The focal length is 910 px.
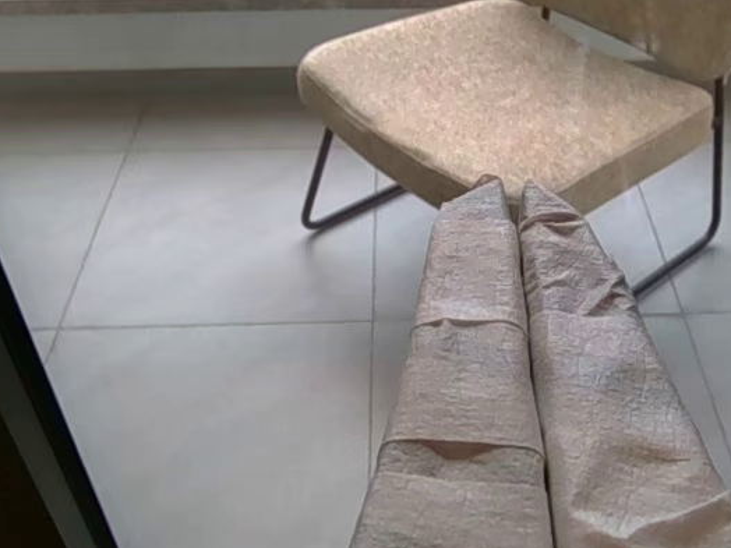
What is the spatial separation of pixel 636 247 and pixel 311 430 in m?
0.765

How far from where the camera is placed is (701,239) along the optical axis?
70.93 inches

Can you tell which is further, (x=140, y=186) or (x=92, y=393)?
(x=140, y=186)

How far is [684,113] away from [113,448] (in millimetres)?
1101

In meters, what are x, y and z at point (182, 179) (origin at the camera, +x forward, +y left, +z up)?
(2.075, 0.404, 0.209)

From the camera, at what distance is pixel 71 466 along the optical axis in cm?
93.1

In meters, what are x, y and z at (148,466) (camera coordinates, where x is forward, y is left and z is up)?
(1.503, 0.347, -0.316)

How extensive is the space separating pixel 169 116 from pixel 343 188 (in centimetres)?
52.7

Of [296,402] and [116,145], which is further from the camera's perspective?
[116,145]

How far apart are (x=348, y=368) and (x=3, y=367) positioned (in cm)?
89.7

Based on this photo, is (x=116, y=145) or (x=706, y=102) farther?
(x=116, y=145)

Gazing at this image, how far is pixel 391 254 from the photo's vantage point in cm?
185.8

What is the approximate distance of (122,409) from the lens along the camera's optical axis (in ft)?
5.240

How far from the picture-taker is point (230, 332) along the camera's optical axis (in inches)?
67.68

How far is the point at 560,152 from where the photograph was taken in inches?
54.78

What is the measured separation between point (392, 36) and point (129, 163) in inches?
29.76

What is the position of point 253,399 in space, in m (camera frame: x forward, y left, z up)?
(1.595, 0.189, -0.222)

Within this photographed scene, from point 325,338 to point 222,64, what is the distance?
926 millimetres

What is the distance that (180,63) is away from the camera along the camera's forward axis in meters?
2.306

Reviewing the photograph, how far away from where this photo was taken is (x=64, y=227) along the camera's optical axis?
1969 mm

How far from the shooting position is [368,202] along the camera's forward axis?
1.975 meters
